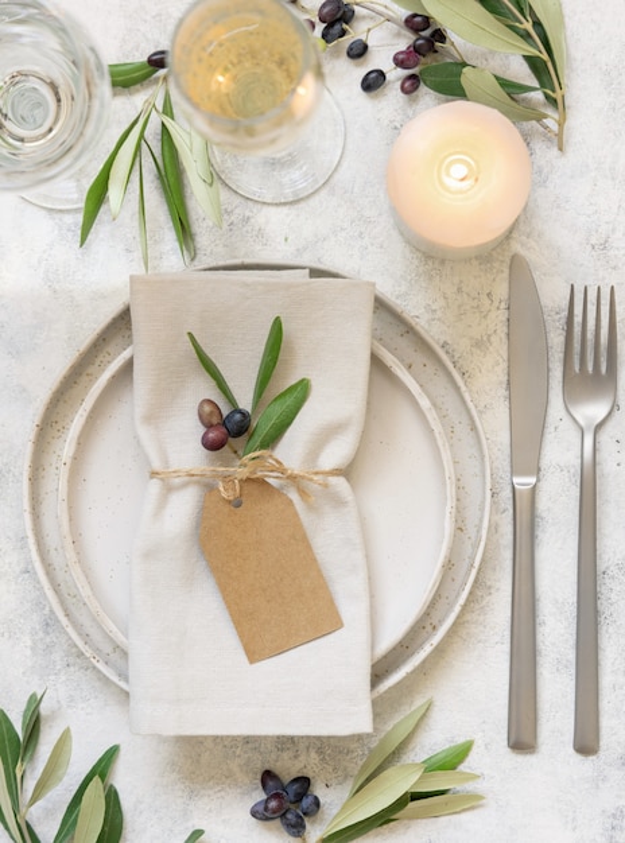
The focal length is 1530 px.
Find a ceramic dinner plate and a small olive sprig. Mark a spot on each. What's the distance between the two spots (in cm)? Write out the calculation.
Ceramic dinner plate: pixel (381, 481), depth ~ 73.6 cm
Small olive sprig: pixel (163, 160), depth ~ 74.1 cm
Offset across the image ~ 18.7 cm
Depth offset = 74.1 - 73.6 = 0.5 cm
Straight-line distance = sqrt(offset across the image**2 + depth offset**2) = sqrt(18.7**2 + 0.5**2) = 18.7 cm
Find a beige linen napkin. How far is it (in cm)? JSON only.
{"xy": [166, 542], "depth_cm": 71.2}
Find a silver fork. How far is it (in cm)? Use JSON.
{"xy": [587, 415], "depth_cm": 73.9}
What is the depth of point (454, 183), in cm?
70.5
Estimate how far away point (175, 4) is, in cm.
76.0
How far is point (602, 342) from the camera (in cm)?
75.1
